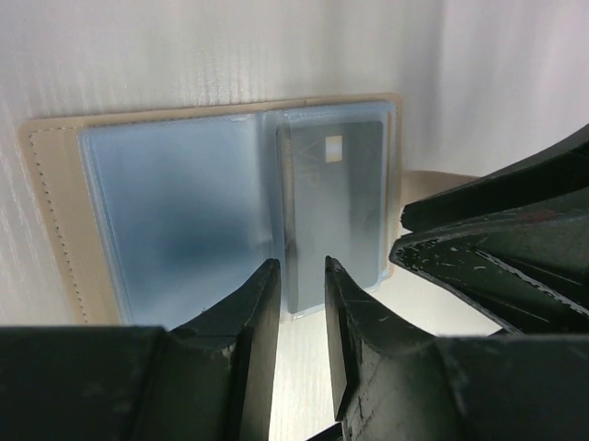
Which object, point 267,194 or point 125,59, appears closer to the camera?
point 125,59

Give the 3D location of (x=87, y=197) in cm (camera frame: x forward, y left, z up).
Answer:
(12.0, 7.1, 0.8)

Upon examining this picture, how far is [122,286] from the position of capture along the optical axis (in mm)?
132

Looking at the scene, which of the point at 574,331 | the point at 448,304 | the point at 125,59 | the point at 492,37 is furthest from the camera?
the point at 448,304

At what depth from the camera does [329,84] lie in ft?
0.520

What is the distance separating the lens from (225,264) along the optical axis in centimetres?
14.9

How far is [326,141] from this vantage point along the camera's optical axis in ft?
0.517

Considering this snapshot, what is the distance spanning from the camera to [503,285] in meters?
0.144

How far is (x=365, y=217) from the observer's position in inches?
7.13

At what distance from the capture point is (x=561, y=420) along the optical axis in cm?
2.9

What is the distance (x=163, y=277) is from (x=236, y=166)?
0.166 feet

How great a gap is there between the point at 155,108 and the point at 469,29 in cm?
17.5

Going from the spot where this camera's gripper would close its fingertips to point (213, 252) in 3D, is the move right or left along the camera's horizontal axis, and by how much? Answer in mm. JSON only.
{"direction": "left", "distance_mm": 35}

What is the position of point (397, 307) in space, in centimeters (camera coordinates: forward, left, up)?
(22.9, -6.3, -5.5)

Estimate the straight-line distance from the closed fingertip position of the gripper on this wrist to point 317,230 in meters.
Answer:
0.025

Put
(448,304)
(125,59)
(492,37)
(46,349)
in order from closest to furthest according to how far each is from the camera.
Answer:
(46,349) < (125,59) < (492,37) < (448,304)

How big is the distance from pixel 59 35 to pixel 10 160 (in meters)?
0.040

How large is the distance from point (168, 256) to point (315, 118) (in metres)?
0.081

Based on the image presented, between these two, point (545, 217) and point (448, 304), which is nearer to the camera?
point (545, 217)

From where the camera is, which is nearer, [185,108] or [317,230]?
[185,108]

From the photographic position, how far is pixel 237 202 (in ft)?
0.472

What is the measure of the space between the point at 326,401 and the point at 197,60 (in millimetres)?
197

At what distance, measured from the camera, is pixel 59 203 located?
116 millimetres

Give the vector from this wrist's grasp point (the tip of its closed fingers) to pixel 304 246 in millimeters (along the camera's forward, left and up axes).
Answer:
(17, -1, 7)

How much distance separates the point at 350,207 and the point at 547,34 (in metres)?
0.194

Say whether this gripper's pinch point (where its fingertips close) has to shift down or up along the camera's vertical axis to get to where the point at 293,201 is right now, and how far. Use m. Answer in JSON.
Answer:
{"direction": "up", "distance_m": 0.028}

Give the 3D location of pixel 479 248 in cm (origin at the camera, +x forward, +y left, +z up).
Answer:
(14.3, -7.2, -1.1)
